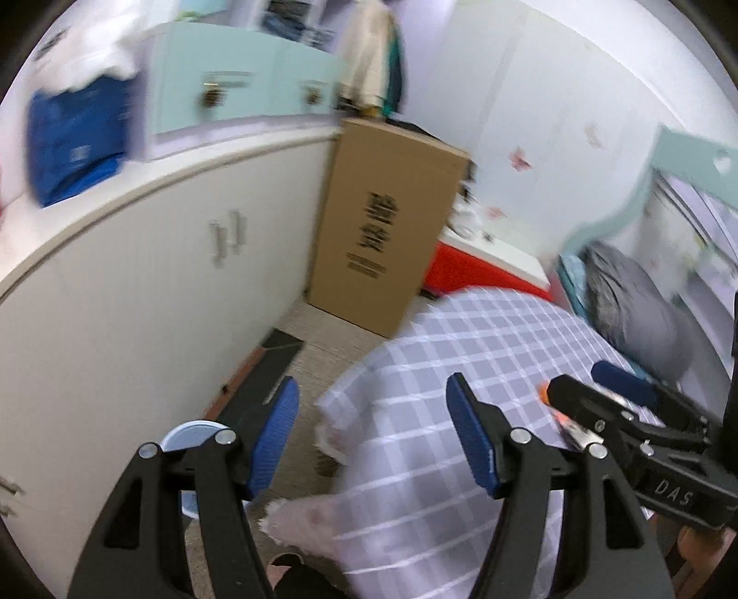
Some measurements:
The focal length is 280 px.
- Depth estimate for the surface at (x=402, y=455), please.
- 0.205 meters
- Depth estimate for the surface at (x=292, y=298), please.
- 1.188 meters
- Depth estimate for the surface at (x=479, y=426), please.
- 0.080 meters
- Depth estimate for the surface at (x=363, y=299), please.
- 1.207 meters
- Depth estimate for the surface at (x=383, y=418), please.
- 0.227 meters
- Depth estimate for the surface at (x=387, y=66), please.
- 0.821 meters
